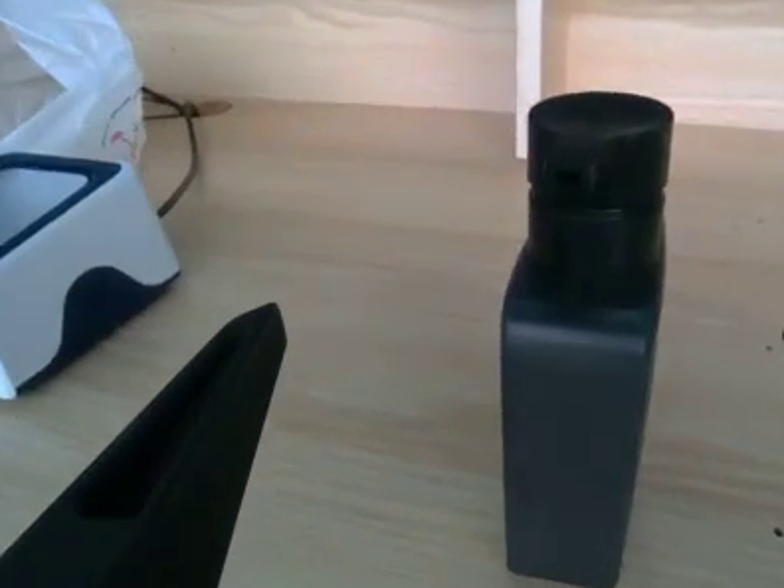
relative to the bag at (x=0, y=70), is the black bottle left or right in the picture? Right.
To place the bag at (x=0, y=70) at the black bottle, would a person move it down or up in the picture? Down.
Does the black bottle span less than 5 centimetres in width? Yes.
If the bag at (x=0, y=70) stays put, does the black bottle need a nudge closer to the camera or farther from the camera to meet it? Farther.
